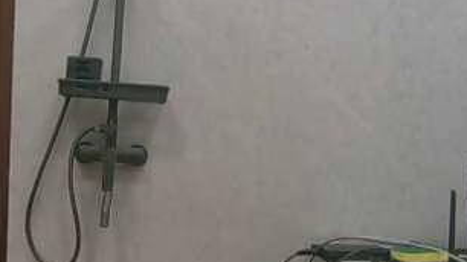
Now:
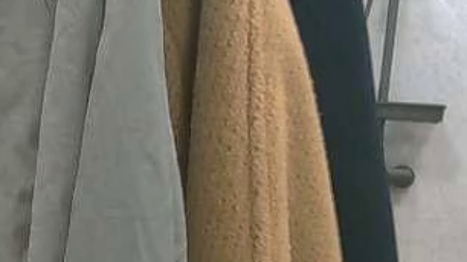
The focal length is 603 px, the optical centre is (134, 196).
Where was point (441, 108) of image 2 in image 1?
[166, 90]
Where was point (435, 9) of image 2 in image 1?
out of view
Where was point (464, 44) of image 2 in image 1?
[186, 30]
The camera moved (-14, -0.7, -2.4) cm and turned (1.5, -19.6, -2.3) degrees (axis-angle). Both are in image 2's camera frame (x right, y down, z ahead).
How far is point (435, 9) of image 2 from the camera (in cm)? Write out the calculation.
In image 1: out of view, so can't triangulate
Depth by eye: about 150.0 cm
